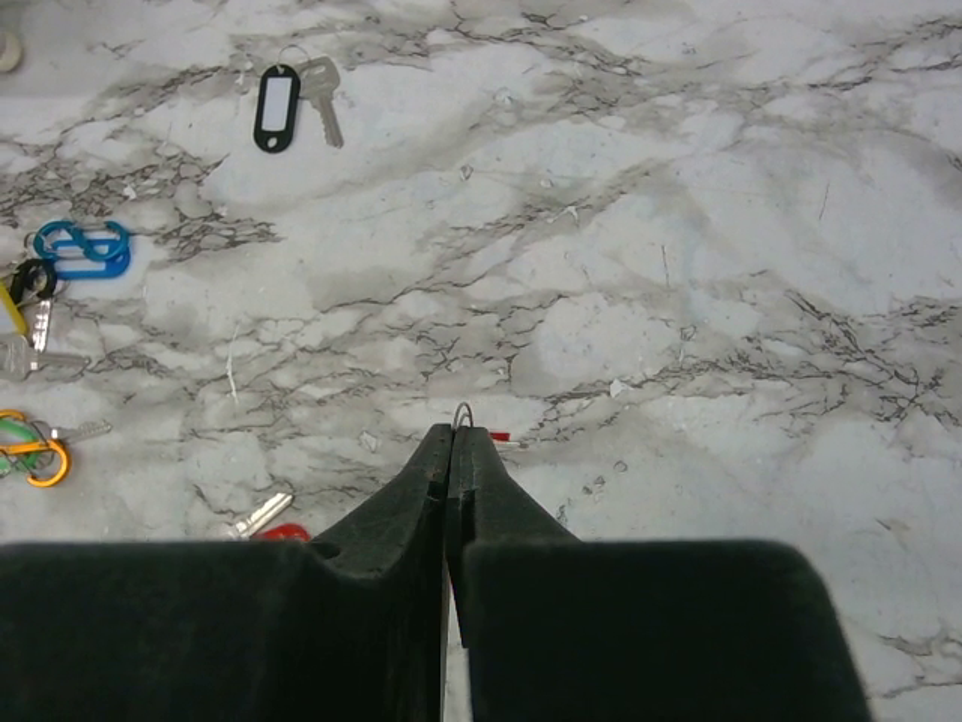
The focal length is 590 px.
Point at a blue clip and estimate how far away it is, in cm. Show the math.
Position in the image: (114, 248)
Edges: (53, 256), (130, 256)
Span in pixels = 130 - 53 = 77 px
Physical span ≈ 4.3 cm
Depth = focal length * physical span / span in pixels = 590 * 4.3 / 77 = 32.9 cm
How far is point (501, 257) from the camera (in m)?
0.297
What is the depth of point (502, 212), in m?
0.300
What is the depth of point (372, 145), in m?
0.311
